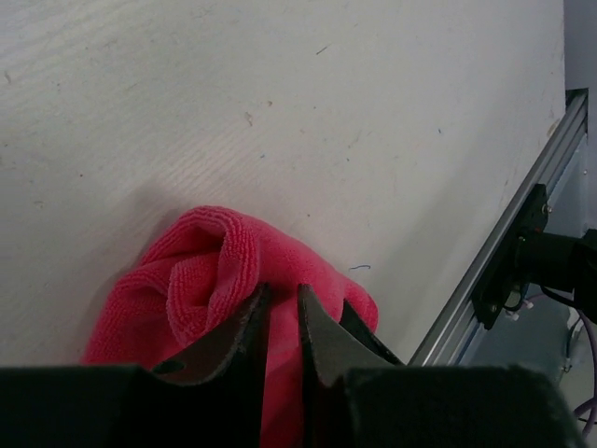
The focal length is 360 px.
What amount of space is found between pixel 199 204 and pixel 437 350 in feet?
0.980

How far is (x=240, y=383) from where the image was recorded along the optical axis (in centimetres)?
6.7

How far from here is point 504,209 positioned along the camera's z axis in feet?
1.397

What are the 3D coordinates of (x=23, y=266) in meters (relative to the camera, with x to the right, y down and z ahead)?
(-0.102, 0.014, 0.131)

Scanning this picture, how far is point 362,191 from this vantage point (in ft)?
0.818

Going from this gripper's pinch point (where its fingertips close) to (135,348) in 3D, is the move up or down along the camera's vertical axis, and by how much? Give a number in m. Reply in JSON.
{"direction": "down", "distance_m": 0.025}

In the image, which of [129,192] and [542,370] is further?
[542,370]

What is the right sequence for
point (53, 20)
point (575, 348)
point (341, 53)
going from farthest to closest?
point (575, 348)
point (341, 53)
point (53, 20)

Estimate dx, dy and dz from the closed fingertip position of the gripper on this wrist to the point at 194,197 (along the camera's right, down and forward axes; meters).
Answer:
(-0.043, -0.038, 0.022)

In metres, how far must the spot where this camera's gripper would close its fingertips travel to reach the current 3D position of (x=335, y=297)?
0.030

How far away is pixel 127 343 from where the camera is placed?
0.144 meters

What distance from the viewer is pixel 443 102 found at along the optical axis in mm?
298

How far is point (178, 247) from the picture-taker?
0.148 meters

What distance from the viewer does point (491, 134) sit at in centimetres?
36.9

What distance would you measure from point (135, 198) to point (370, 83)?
163mm

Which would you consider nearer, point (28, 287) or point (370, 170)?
point (28, 287)

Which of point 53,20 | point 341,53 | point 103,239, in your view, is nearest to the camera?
point 53,20

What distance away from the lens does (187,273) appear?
13.4cm

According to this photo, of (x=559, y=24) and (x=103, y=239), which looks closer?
(x=103, y=239)

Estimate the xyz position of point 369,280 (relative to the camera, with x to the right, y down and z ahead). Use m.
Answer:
(0.049, 0.040, 0.273)

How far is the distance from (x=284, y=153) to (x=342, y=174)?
0.159 feet

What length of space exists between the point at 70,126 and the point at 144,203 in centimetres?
3.9

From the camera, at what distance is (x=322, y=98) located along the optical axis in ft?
0.692

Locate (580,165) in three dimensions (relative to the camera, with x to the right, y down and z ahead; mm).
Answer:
(459, -102, 598)

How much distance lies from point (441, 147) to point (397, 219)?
80 millimetres

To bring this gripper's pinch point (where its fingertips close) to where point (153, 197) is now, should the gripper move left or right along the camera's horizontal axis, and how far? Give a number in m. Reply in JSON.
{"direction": "left", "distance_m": 0.057}

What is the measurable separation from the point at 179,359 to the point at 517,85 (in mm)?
445
